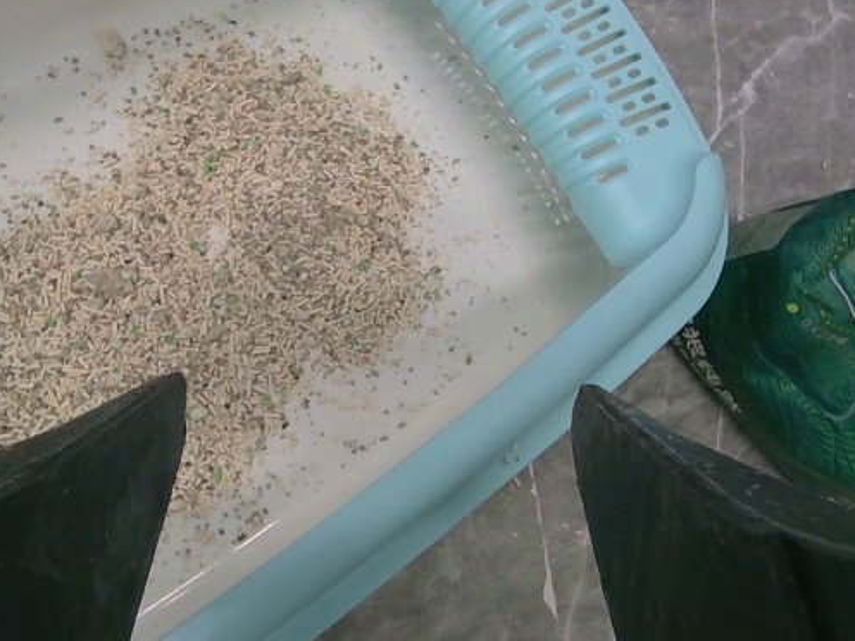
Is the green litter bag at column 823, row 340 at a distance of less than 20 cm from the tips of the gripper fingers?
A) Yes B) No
B) No

